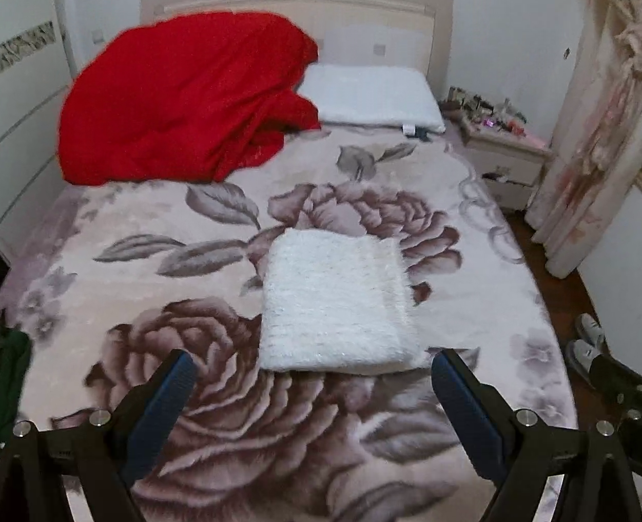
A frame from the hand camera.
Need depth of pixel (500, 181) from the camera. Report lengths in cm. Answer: 129.6 cm.
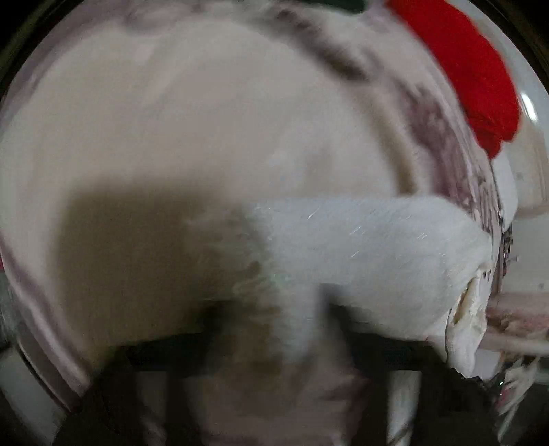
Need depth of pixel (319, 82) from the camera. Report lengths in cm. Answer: 14.3 cm.
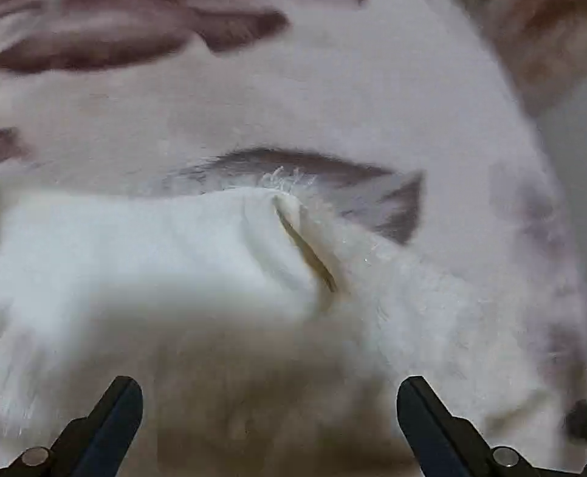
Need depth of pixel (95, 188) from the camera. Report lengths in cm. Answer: 17.9 cm.
